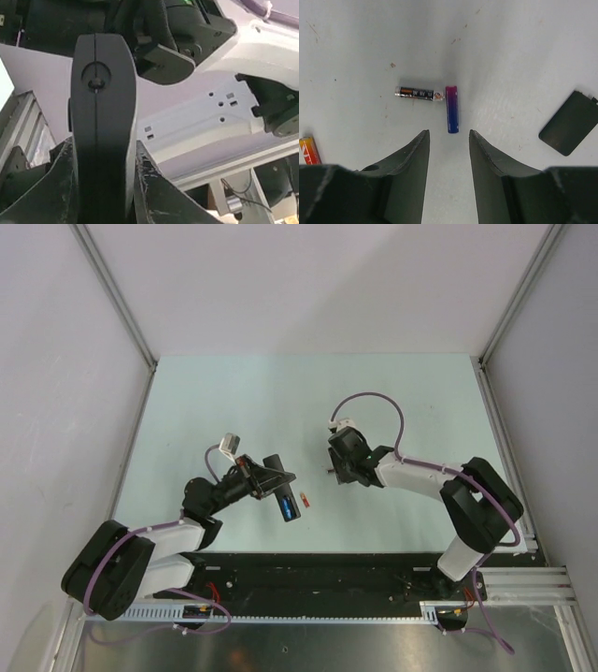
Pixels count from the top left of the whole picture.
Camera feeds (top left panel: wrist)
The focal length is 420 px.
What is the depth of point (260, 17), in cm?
35.1
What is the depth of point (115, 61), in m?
0.089
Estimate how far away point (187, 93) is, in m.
0.851
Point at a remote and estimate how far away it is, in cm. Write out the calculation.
Location: (103, 140)
Endpoints: (78, 183), (133, 183)
Size in pixels = 133 - 78 = 55 px
Actual size: about 1.2 cm
Distance = focal length * actual size / size in pixels = 420 * 1.2 / 55 = 9.2 cm
